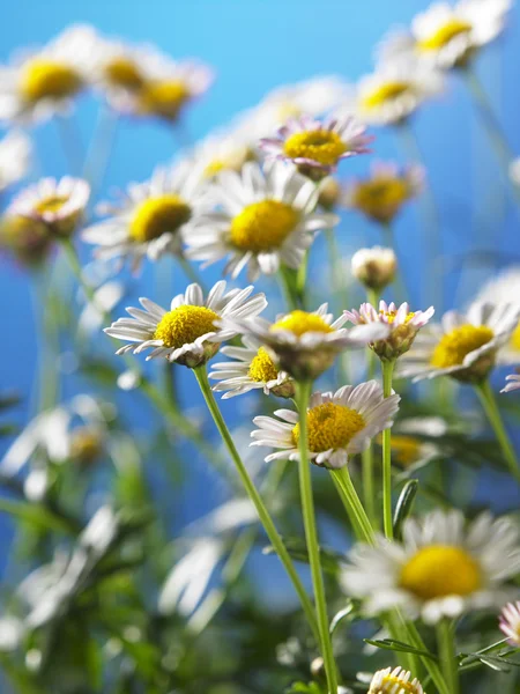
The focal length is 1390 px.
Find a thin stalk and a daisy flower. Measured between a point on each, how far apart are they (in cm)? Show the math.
Thin stalk: pixel (313, 536), depth ~ 29.1 cm
Daisy flower: pixel (309, 339), depth ~ 27.5 cm
Offset across the image ~ 4.1 cm
Depth offset = 29.1 - 27.5 = 1.6 cm
Distance = sqrt(offset across the image**2 + depth offset**2) = sqrt(4.1**2 + 1.6**2) = 4.4 cm
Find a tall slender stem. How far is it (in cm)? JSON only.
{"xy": [255, 496], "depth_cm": 31.8}
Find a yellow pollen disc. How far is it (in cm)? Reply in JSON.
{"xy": [440, 573], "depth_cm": 25.6}
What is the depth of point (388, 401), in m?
0.304
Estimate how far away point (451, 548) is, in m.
0.262
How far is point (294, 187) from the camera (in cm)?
42.0
